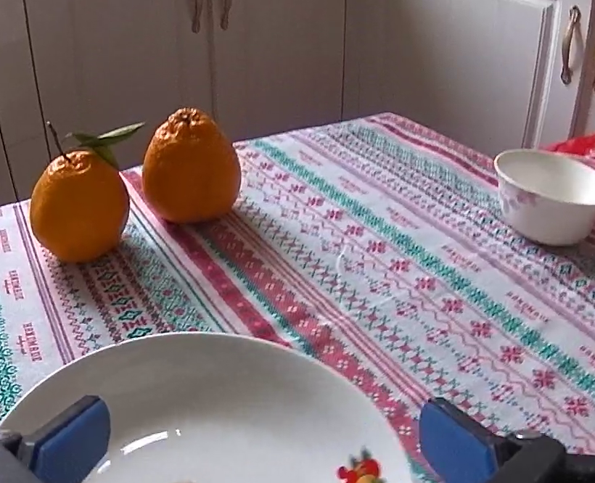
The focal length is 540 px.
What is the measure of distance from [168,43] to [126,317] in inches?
33.27

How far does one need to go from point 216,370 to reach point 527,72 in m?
0.907

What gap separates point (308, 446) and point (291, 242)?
209 mm

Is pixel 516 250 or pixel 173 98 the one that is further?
pixel 173 98

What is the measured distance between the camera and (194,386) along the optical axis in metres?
0.257

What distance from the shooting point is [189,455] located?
0.770 feet

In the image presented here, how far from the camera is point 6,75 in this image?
2.820 ft

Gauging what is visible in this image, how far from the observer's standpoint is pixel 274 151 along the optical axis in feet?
1.898

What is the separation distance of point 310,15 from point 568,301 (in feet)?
3.395

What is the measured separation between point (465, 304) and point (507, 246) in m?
0.099

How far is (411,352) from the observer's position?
1.069 feet

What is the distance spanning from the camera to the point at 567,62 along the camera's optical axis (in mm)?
844

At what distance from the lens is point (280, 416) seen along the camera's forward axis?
252 millimetres

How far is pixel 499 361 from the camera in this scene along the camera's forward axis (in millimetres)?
321

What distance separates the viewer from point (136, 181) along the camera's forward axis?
0.512 meters

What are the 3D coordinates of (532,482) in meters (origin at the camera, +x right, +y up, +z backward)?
(0.040, -0.039, -0.077)

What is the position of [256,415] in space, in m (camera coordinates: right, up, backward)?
(-0.020, -0.084, -0.254)

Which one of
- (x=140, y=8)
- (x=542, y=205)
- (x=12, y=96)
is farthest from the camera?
(x=140, y=8)

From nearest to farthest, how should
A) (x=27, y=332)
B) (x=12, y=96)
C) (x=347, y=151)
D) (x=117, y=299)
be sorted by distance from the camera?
(x=27, y=332) → (x=117, y=299) → (x=347, y=151) → (x=12, y=96)

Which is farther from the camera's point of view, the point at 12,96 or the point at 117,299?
the point at 12,96

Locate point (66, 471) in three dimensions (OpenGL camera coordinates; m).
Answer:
(-0.049, -0.049, -0.101)

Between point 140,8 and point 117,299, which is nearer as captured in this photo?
point 117,299

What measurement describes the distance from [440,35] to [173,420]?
3.419ft
